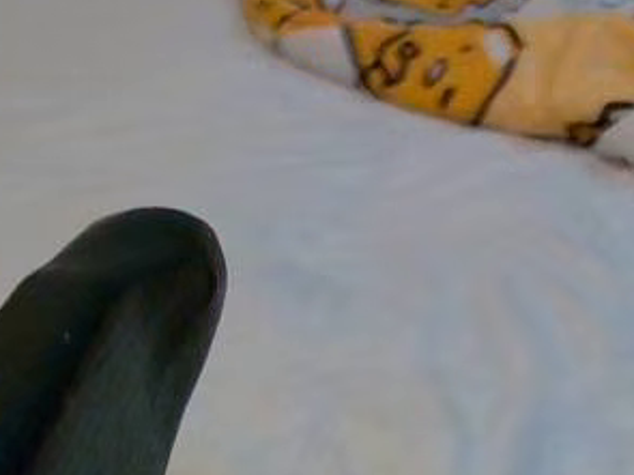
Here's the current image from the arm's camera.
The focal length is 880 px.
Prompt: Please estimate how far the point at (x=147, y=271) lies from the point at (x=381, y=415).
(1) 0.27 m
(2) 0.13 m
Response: 1

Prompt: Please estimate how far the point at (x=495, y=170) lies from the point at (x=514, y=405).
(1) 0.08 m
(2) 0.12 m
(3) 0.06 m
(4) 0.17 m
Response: 4

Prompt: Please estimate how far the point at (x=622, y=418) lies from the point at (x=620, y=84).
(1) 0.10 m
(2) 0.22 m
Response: 2

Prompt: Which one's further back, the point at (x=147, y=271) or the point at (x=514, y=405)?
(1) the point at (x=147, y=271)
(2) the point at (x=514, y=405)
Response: 2

